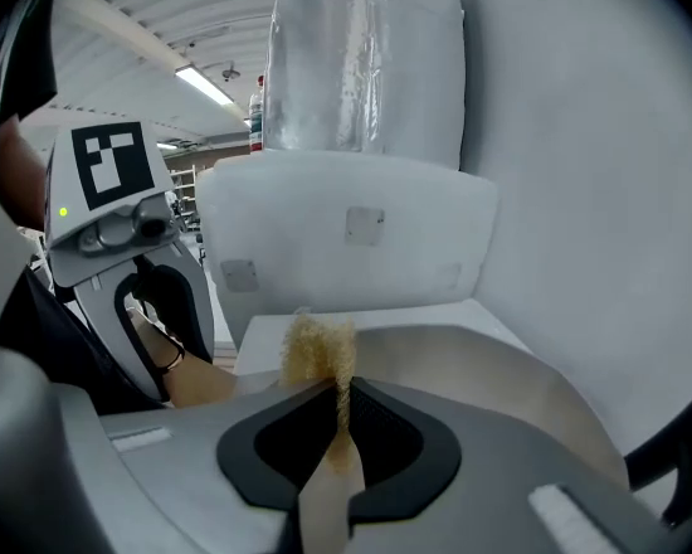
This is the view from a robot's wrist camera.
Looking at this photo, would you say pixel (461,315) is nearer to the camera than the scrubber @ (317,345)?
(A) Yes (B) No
(B)
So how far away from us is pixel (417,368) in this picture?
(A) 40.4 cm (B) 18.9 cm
(B)
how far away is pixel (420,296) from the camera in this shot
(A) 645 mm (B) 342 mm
(B)
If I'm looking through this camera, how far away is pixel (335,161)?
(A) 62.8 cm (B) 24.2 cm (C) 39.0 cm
(B)
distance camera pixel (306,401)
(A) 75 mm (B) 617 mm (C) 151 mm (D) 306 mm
(A)
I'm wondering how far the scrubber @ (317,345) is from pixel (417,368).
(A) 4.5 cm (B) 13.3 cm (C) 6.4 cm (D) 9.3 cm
(B)
